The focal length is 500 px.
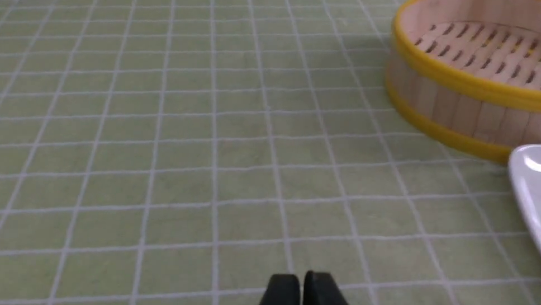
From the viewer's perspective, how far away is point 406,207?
0.372 meters

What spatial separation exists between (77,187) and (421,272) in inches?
10.09

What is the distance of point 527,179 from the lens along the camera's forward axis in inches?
14.87

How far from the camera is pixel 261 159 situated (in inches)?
16.32

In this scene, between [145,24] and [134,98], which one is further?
[145,24]

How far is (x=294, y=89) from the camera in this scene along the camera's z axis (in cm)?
50.4

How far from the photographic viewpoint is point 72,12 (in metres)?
0.639

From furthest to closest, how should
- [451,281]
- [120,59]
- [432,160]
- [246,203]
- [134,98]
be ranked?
1. [120,59]
2. [134,98]
3. [432,160]
4. [246,203]
5. [451,281]

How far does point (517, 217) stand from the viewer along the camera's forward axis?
36.5 centimetres

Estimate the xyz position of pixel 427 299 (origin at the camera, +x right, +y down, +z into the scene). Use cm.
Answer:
(9.7, 9.1, 30.7)

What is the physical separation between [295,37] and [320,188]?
0.262 m

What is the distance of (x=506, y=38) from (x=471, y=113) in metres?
0.193

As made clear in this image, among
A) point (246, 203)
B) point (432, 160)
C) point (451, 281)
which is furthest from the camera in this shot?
point (432, 160)

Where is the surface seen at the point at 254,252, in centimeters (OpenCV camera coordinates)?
(-1.1, 6.7, 33.5)

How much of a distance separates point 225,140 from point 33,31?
307 millimetres

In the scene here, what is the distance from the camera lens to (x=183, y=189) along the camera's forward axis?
38.4 cm

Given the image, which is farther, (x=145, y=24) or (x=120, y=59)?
(x=145, y=24)

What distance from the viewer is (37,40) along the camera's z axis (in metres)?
0.577

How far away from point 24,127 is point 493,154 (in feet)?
1.306

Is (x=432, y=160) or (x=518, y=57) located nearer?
(x=432, y=160)

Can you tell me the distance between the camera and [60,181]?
38.9 cm

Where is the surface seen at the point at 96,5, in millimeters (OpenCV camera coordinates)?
(-218, -184, 653)

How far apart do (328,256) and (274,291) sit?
0.237m
